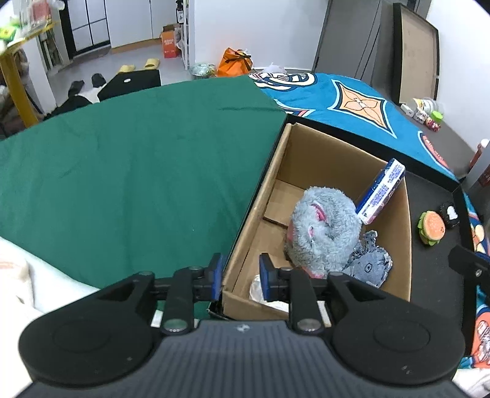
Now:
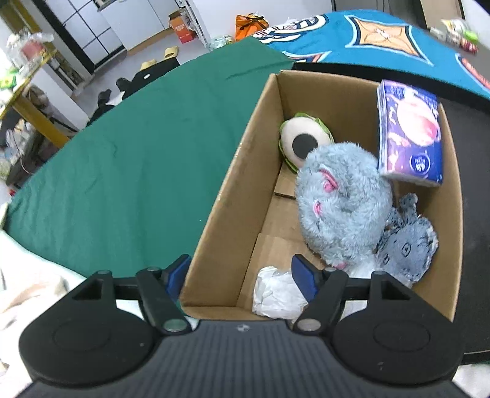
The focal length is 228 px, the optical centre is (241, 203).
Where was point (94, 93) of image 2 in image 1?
[67, 80]
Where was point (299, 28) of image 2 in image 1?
[291, 80]
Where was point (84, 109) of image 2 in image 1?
[53, 92]
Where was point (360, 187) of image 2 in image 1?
[343, 221]
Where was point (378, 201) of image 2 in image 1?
[354, 232]
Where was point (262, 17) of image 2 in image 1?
[249, 56]
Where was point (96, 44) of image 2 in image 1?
[86, 30]
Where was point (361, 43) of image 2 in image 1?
[341, 108]
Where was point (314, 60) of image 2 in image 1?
[300, 114]
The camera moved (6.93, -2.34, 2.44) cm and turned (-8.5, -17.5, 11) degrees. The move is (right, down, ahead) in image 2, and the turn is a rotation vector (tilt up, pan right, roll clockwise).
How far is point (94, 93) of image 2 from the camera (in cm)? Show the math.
Match in image 1: (67, 80)
Lens distortion: too large to triangulate
Estimated depth ≈ 178.5 cm
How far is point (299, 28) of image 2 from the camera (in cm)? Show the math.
Match in image 1: (291, 80)
Lens distortion: too large to triangulate
Estimated depth ≈ 38.3 cm
